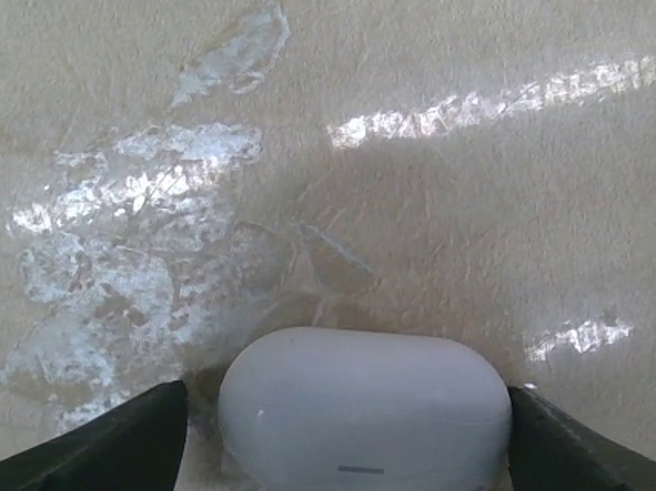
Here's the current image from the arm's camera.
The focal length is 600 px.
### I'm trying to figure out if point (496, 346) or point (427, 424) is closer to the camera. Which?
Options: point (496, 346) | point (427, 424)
point (427, 424)

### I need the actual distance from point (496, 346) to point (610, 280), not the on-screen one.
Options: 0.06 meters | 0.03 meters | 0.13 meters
0.03 meters

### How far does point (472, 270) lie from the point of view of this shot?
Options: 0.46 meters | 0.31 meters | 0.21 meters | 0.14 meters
0.14 meters

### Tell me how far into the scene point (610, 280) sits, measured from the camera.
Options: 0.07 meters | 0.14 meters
0.14 meters

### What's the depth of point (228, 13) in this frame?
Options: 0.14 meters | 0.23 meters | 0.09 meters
0.14 meters

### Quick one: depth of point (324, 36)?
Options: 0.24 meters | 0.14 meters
0.14 meters

